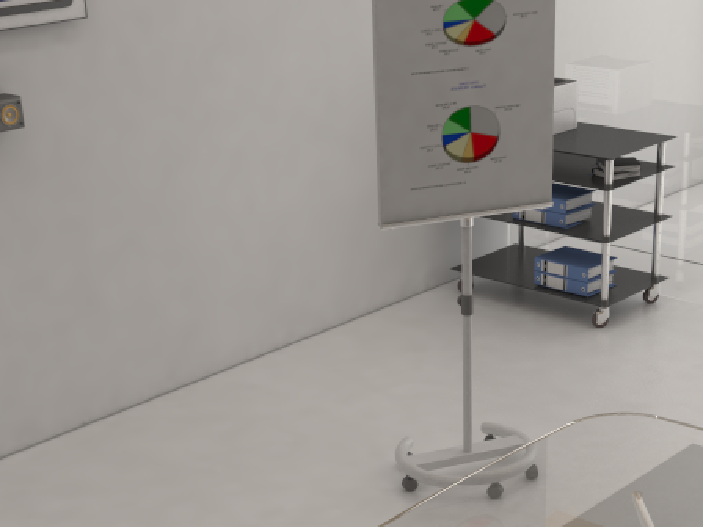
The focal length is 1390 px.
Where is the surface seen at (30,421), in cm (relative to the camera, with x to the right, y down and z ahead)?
(-131, 64, 568)

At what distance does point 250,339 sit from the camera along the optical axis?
6.51m

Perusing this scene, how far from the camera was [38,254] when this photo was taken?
18.3 ft

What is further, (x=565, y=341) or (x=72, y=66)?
(x=565, y=341)

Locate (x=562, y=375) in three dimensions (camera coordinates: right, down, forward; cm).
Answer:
(95, 50, 621)

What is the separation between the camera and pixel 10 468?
18.1 feet

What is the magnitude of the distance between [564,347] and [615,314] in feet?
1.75

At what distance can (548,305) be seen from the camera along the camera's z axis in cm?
711

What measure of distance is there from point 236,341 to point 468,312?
66.5 inches

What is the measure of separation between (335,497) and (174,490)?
2.04 feet

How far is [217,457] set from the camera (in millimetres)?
5533

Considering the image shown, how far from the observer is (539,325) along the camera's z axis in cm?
683

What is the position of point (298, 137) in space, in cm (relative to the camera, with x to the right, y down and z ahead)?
(-24, -58, 650)

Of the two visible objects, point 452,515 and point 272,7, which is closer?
point 452,515

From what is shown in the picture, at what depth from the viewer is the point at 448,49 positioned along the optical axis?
15.6ft

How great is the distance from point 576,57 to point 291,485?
3.05 m

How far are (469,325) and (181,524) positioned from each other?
1277 millimetres

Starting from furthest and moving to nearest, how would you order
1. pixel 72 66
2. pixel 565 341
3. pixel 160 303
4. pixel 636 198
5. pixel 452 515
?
pixel 636 198
pixel 565 341
pixel 160 303
pixel 72 66
pixel 452 515

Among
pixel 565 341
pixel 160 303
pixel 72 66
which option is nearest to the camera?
pixel 72 66

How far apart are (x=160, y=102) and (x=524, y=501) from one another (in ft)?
9.64

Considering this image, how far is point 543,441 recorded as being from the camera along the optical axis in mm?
3874

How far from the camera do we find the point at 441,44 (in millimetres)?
4747

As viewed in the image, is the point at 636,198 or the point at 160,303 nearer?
the point at 160,303
